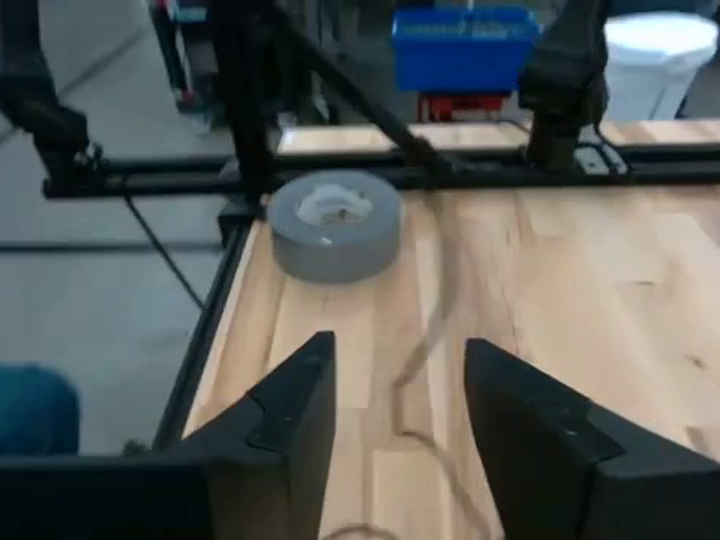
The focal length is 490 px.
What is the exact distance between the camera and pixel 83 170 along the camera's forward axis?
0.60 meters

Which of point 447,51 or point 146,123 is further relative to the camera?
point 146,123

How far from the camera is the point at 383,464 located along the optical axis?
1.091 feet

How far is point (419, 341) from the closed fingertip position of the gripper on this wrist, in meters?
0.31

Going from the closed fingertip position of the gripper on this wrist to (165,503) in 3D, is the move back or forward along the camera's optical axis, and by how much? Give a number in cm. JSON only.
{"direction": "back", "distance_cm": 7.4}

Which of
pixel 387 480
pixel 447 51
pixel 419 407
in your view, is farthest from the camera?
pixel 447 51

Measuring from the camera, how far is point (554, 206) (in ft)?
1.84

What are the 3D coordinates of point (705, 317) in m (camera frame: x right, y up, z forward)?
(0.302, -0.041, 0.422)

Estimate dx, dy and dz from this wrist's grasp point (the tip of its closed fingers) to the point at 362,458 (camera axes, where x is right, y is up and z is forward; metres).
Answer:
(-0.009, -0.112, 0.228)

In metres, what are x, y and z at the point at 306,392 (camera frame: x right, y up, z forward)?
(-0.008, -0.019, 0.075)

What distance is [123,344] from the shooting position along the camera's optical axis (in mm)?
1434

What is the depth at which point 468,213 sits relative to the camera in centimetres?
55.6

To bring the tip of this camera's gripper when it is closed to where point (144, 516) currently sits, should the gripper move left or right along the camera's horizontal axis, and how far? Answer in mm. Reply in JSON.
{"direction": "left", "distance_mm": 26}

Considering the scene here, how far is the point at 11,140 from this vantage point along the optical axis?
2540 mm

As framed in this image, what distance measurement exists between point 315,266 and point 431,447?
19.9 centimetres

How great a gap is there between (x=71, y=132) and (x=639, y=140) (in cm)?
74.3

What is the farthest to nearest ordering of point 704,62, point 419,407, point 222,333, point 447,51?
point 447,51
point 704,62
point 222,333
point 419,407

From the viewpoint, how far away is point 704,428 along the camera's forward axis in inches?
13.49

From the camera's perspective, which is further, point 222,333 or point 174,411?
point 222,333

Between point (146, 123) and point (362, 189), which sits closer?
point (362, 189)

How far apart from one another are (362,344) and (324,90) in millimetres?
2340

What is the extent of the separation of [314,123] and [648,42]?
1.55 metres

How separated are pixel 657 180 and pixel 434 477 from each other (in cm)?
47.2

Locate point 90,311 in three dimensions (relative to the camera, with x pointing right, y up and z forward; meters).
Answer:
(-0.865, -0.132, 1.544)

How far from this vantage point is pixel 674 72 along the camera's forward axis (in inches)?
58.61

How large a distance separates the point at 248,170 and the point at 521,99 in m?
0.33

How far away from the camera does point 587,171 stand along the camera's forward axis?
57.8cm
